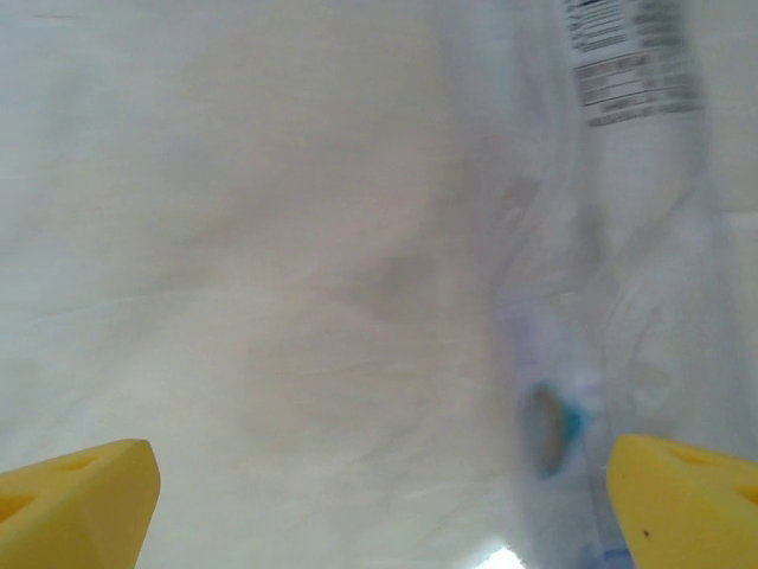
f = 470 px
1. Is the robot's tool lined up with the bottle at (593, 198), allowing 0.04m of error?
no
2. How far does the hand need to go straight ahead to be even with the bottle?
0.073m
